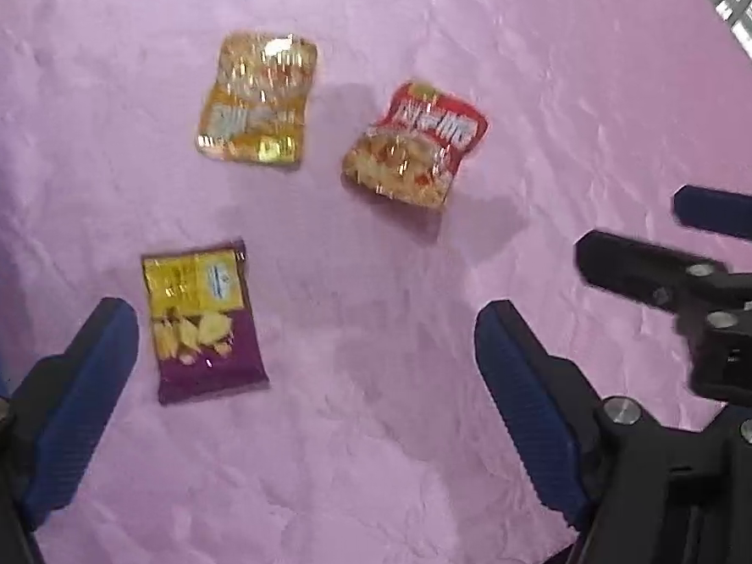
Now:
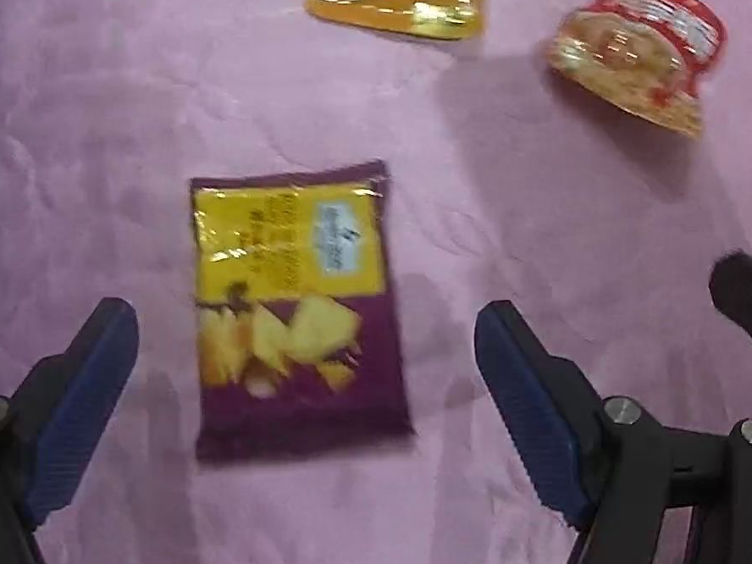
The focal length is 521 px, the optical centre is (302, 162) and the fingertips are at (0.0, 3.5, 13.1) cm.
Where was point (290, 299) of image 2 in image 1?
[197, 314]
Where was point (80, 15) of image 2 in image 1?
[61, 155]
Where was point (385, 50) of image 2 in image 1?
[244, 172]
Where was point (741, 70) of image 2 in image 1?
[505, 144]
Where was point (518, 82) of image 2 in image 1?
[325, 183]
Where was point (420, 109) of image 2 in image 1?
[264, 207]
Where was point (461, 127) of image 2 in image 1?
[289, 215]
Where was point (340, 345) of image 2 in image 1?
[224, 334]
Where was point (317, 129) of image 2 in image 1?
[207, 222]
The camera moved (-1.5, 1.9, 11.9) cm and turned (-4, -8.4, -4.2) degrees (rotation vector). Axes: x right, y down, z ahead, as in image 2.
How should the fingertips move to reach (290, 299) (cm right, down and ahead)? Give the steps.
Match in image 1: (197, 314)
Lens distortion: too large to triangulate
Estimated depth ≈ 12.1 cm
Right of the camera = (x - centre x) * depth / focal length = (290 - 302) * 12.1 / 521 = -0.3 cm
Down from the camera = (y - centre y) * depth / focal length = (299 - 162) * 12.1 / 521 = 3.2 cm
Offset = (right, down, depth) - fingertips = (-0.3, 3.2, 12.1) - (0.0, 3.5, 13.1) = (-0.3, -0.3, -1.0) cm
Is that point where the fingertips would close? yes
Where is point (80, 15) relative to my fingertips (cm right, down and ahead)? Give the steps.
Match in image 1: (61, 155)
Lens distortion: too large to triangulate
Estimated depth ≈ 16.1 cm
Right of the camera ≈ -7.6 cm
Down from the camera ≈ -5.0 cm
Offset = (right, down, depth) - fingertips = (-7.6, -5.0, 16.1) - (0.0, 3.5, 13.1) = (-7.6, -8.5, 3.0) cm
Is that point where the fingertips would close? no
